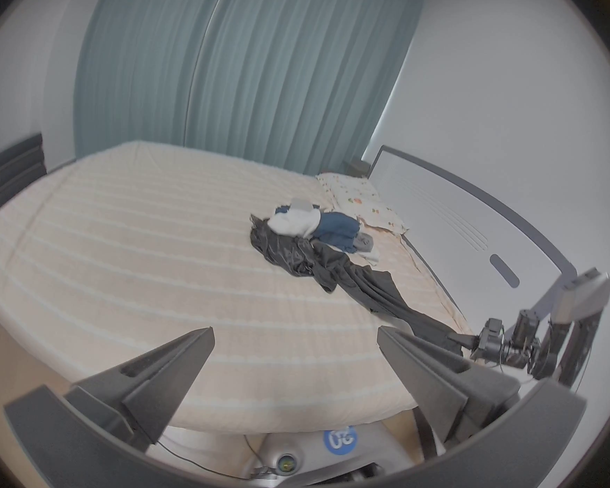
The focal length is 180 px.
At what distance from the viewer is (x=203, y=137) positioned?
1357 millimetres

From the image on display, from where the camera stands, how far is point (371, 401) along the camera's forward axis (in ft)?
0.94

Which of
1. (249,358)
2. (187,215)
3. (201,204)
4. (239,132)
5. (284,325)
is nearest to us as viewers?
(249,358)

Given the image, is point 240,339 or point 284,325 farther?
point 284,325

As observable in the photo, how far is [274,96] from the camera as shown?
4.098 ft

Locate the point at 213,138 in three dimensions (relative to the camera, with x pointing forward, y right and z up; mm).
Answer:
(1384, -828, 967)

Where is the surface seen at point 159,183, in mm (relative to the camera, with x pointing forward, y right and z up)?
(618, -624, 264)

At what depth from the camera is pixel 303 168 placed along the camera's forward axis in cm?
169.0

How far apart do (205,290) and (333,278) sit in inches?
13.51

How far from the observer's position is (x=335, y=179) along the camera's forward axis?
1251 mm

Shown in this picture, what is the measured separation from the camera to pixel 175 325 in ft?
0.90

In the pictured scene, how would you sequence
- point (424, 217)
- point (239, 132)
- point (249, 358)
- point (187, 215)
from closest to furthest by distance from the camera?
point (249, 358), point (187, 215), point (424, 217), point (239, 132)

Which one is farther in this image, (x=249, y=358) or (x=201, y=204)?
(x=201, y=204)

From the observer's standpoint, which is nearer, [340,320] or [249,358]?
[249,358]

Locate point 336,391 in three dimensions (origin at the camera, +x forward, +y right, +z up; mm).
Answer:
(285, 63, -281)

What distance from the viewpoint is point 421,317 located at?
1.342 feet

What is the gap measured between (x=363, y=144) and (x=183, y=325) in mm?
1939

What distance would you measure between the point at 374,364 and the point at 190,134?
2004 millimetres

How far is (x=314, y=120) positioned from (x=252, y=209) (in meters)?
1.24

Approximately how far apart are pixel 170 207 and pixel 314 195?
2.492 feet

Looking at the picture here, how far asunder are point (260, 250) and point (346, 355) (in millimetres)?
358

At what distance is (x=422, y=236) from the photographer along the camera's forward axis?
2.818ft

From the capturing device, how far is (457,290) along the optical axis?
0.62 metres
